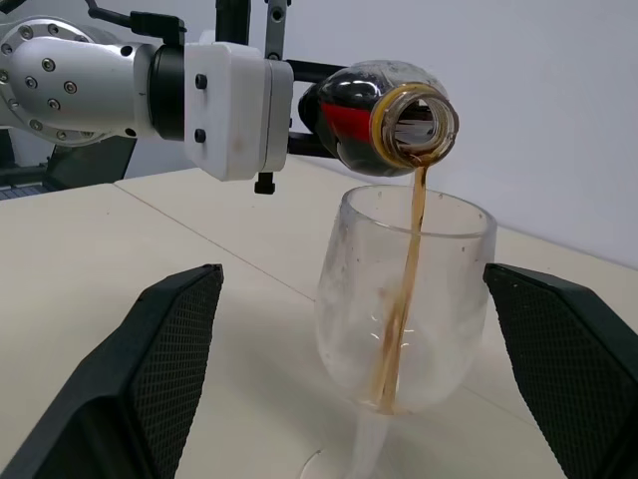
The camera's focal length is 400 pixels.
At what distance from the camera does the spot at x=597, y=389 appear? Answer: 6.3 cm
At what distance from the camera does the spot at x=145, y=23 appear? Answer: 18.8 cm
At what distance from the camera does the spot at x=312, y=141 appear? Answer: 20.4 cm
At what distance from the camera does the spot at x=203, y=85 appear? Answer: 14.4 cm
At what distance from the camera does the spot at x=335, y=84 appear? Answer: 16.3 cm
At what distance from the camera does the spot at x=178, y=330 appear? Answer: 7.3 cm
